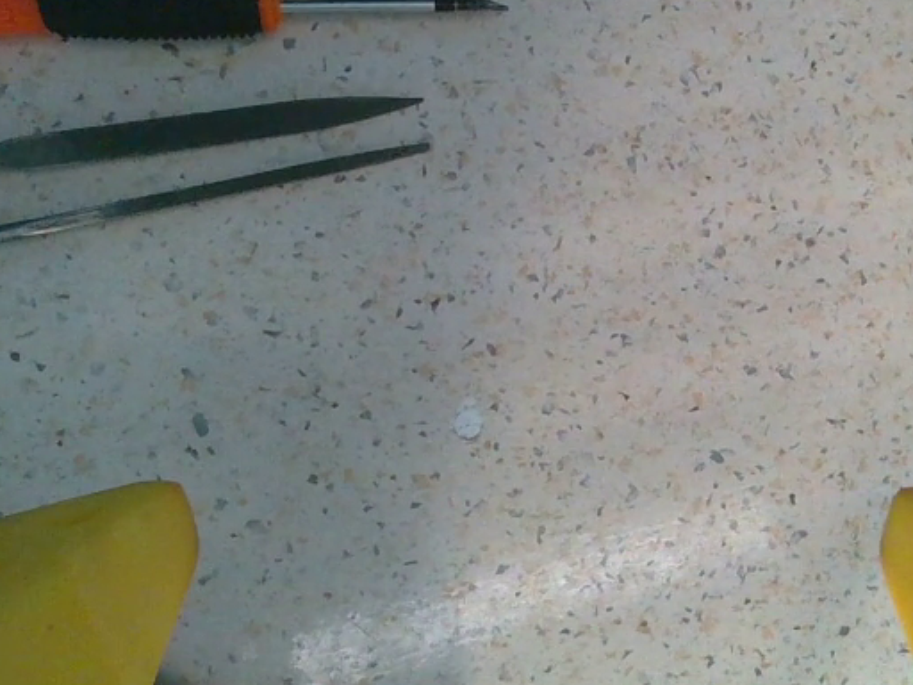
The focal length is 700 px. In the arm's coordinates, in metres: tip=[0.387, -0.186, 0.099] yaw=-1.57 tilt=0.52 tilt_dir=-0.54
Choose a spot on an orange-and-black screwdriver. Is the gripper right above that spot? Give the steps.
Orange-and-black screwdriver: at (104, 6)
Spot straight below the gripper: (441, 392)
Offset right in the picture: about -0.072 m
Offset up in the picture: about 0.087 m
Picture right, in the arm's axes = (cos(yaw), sin(yaw)) = (cos(-1.57), sin(-1.57)) = (0.001, -1.000)
Picture up, in the arm's axes = (-sin(yaw), cos(yaw)) = (1.000, 0.001)
Move = offset right * picture right + offset up * picture up = -0.072 * (0.001, -1.000) + 0.087 * (1.000, 0.001) = (0.087, 0.072) m
Target = tip + move = (0.387, -0.186) + (0.087, 0.072) = (0.474, -0.114) m
Distance to move = sqrt(0.087^2 + 0.072^2) = 0.113 m
Lined up (within 0.02 m)? 0.113 >= 0.02, so no
